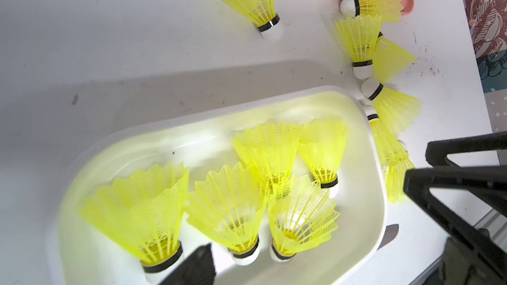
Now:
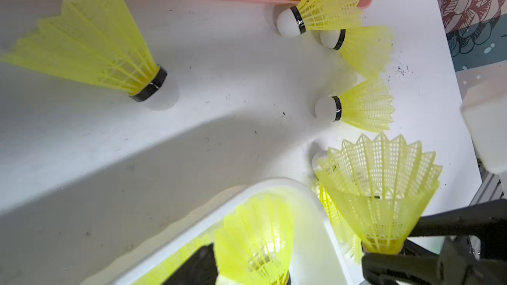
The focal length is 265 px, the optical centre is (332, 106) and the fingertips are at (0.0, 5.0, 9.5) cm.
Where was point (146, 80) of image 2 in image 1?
[267, 19]
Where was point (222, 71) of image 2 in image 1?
[305, 31]
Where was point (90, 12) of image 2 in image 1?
out of view
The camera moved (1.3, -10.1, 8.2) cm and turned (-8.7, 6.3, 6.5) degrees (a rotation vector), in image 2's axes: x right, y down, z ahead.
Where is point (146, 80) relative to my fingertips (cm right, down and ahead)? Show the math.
In image 1: (267, 19)
Lens distortion: small
Corrected for the turn = (267, 19) rotated by (8.7, -6.3, -6.5) degrees = (217, -22)
Shift in y = -22 - 80 = -102 px
Pixels from centre = -22 - 106 = -128 px
Depth = (focal length × move down - pixels from centre × move ahead) / shift = (265 × (-10.1) - (-128) × 8.2) / (-102) = (-2676.5 - (-1049.6)) / (-102) = -1626.9 / (-102) = 16.0 cm
Right of the camera = (x - centre x) × depth / focal length = (146 - 332) × 16.0 / 265 = -11.2 cm
Down from the camera = (y - centre y) × depth / focal length = (80 - 106) × 16.0 / 265 = -1.6 cm
From the fingertips = (right, down, depth) - fingertips = (-11.2, -1.6, 16.0) - (0.0, 5.0, 9.5) = (-11.2, -6.6, 6.5) cm
Between the fingers? no
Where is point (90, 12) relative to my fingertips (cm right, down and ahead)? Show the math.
In image 1: out of view, so can't triangulate
Depth by eye ≈ 14.1 cm
Right of the camera ≈ -12.9 cm
Down from the camera ≈ -4.7 cm
From the fingertips = (right, down, depth) - fingertips = (-12.9, -4.7, 14.1) - (0.0, 5.0, 9.5) = (-12.9, -9.7, 4.6) cm
Between the fingers? no
